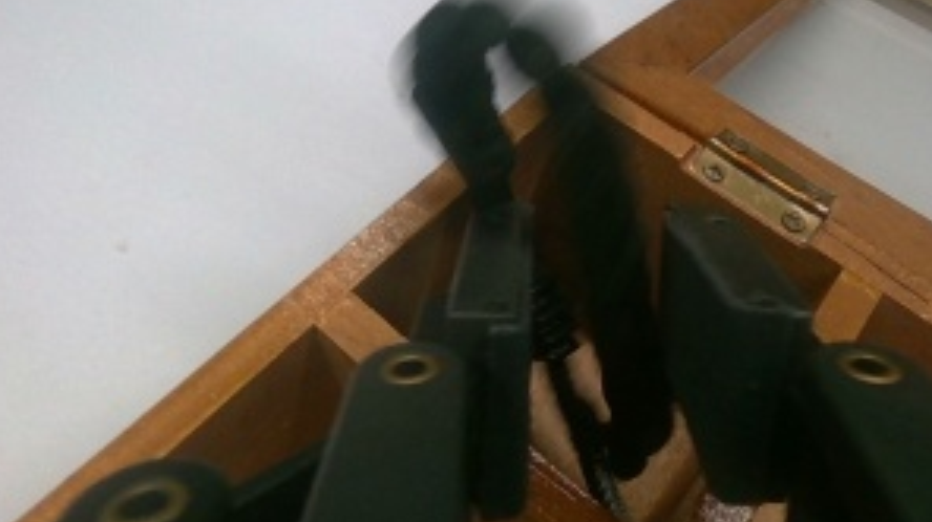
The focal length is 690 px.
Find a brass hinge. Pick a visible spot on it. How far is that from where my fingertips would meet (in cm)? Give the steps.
Where the fingertips would meet: at (576, 253), depth ≈ 11.2 cm
Brass hinge: at (750, 177), depth ≈ 12.4 cm
Ahead = object depth - fingertip depth = 12.4 - 11.2 = 1.2 cm
Right of the fingertips ≈ 3.3 cm
Down from the fingertips ≈ -1.3 cm
Distance = sqrt(ahead^2 + right^2 + down^2) = sqrt(1.2^2 + 3.3^2 + (-1.3)^2) = 3.7 cm
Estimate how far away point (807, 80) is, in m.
0.206
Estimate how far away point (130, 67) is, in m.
0.190
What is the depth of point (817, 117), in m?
0.197
